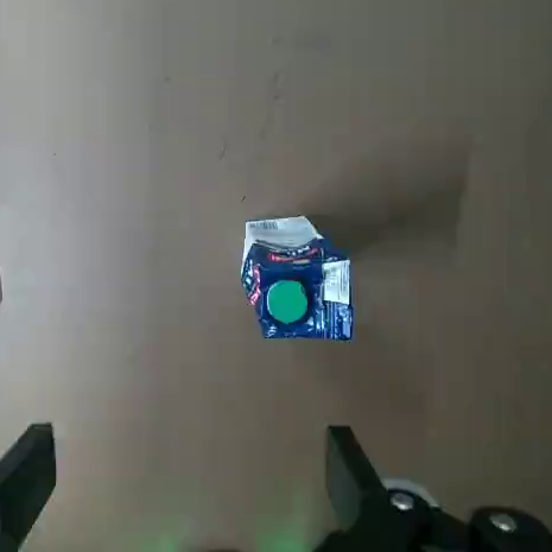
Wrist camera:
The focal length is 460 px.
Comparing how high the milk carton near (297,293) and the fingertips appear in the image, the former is higher.
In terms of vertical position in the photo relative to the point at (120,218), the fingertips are further down.
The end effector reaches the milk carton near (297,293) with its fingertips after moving 7.0 cm to the right, 1.1 cm up and 21.2 cm forward.
